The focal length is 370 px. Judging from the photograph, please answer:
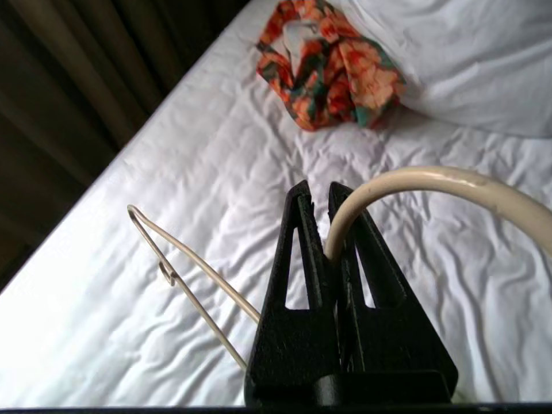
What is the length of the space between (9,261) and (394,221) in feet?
5.45

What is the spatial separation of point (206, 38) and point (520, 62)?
1.47 metres

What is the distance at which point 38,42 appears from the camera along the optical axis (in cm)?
138.2

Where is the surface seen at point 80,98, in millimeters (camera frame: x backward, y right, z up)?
(-1564, -806, 452)

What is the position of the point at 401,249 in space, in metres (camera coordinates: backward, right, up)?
(-0.649, 0.224, -0.075)

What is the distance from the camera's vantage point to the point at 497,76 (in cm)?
65.6

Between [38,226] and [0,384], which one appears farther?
[38,226]

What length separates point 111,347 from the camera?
65.4 cm

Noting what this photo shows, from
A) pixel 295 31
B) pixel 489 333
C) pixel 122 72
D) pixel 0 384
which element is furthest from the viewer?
pixel 122 72

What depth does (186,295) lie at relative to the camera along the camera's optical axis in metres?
0.68

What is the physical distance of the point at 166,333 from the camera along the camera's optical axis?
0.65m

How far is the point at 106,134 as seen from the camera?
170.3cm

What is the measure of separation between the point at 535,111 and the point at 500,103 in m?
0.06

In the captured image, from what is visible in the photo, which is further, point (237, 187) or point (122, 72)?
point (122, 72)

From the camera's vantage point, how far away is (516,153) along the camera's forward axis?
69.9cm

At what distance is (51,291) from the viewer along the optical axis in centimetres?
72.6

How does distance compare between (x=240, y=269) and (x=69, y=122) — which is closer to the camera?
(x=240, y=269)

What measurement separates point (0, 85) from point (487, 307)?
1.62 m

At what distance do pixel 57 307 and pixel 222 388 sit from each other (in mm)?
359

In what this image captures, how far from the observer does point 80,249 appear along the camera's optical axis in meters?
0.77

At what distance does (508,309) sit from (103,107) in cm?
150.0

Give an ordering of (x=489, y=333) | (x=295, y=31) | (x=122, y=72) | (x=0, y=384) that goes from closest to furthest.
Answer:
(x=489, y=333) < (x=0, y=384) < (x=295, y=31) < (x=122, y=72)

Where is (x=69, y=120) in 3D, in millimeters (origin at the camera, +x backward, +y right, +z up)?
(-1557, -849, 357)
